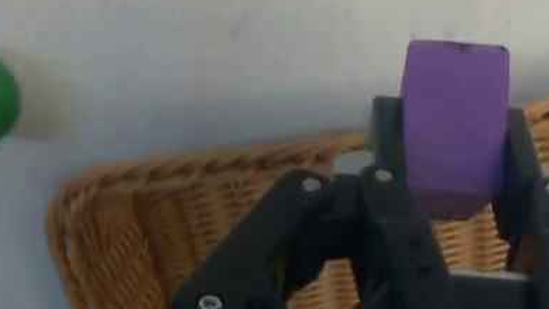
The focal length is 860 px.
### To get the basket seen at [131, 227] over to the purple block seen at [455, 88], would it have to go right or left in the image?
right

### Is the gripper opening of 4 cm too narrow to fit around the purple block seen at [455, 88]? (yes/no)
no

### Seen from the camera, does the basket seen at [131, 227] have to move closer or farther to get over to the purple block seen at [455, 88]?
closer

### In the image, is the purple block seen at [455, 88] down or up with respect to the basket seen at [131, 227]?
up

